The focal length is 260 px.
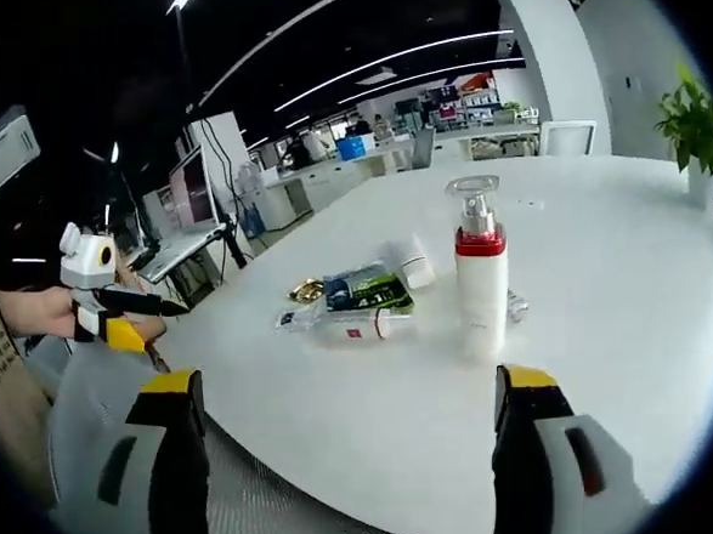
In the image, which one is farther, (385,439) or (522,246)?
(522,246)

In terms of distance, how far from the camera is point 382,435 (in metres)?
0.185

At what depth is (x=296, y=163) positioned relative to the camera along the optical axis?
430.5 cm

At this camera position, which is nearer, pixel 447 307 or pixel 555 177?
pixel 447 307

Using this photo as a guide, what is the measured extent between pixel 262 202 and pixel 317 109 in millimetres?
3002

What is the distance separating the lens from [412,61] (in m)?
4.444

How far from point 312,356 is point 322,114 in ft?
19.987

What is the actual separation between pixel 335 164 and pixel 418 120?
3227 millimetres

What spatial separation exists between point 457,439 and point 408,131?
5878mm

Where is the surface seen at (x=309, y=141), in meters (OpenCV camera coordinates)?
(-0.827, -2.219, 4.077)

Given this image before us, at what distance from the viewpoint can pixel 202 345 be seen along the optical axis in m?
0.389

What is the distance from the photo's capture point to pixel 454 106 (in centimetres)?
392.0

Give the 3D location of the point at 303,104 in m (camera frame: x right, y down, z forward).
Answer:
(-1.202, -3.709, 4.915)

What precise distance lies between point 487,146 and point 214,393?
4641mm

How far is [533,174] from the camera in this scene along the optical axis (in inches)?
24.27

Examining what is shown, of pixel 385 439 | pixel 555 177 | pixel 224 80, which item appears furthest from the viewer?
pixel 224 80

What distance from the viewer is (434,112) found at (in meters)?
4.369

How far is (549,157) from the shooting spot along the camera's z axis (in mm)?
738

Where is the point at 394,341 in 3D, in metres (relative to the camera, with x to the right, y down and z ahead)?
(0.043, 0.085, 0.282)

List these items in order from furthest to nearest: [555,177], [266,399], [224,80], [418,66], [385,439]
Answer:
1. [418,66]
2. [224,80]
3. [555,177]
4. [266,399]
5. [385,439]

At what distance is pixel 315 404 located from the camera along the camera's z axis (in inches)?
9.19

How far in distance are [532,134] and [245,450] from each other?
8.753 ft
